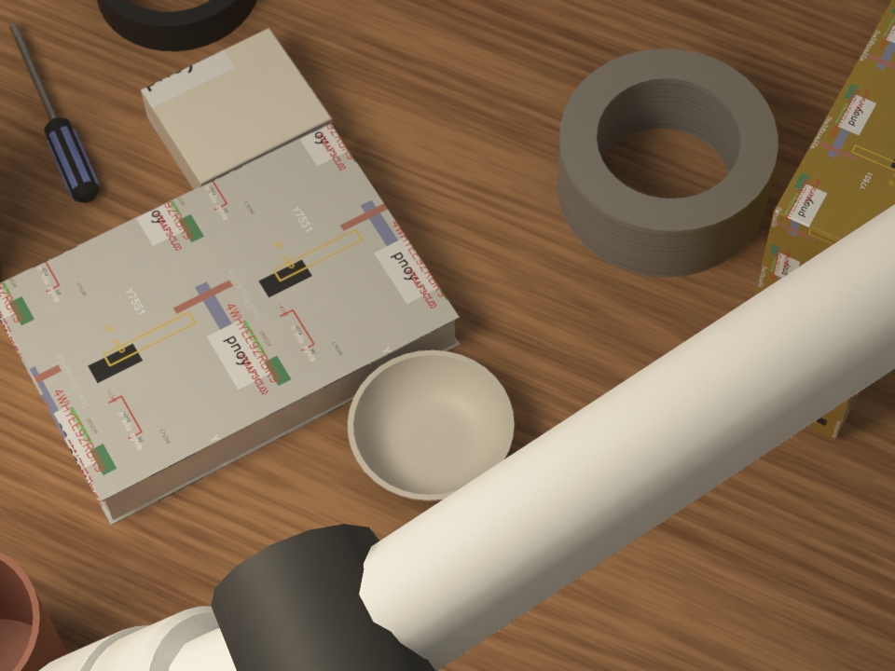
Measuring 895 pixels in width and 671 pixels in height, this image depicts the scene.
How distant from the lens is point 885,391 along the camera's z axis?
1.094 m

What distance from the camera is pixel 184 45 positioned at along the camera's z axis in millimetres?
1201

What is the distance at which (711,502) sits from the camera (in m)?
1.066

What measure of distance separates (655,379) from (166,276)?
442 millimetres

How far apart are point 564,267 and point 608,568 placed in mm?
175

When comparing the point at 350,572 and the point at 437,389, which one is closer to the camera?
the point at 350,572

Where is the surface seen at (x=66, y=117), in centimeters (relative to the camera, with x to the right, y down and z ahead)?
(-21.4, -12.2, 118.5)

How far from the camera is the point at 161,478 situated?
1058mm

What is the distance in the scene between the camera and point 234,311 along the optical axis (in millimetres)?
1089

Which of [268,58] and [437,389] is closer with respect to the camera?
[437,389]

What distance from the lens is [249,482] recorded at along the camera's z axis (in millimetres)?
1076

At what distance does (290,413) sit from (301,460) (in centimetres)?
2.6

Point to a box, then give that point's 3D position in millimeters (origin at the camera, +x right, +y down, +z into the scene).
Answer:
(233, 108), at (-117, -124, 1151)

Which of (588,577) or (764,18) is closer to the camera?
(588,577)

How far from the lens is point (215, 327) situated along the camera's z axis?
1084mm

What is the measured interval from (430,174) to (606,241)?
11.1 centimetres

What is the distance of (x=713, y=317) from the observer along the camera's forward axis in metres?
1.117

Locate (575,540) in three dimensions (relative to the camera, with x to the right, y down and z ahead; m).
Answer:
(0.043, 0.069, 0.706)
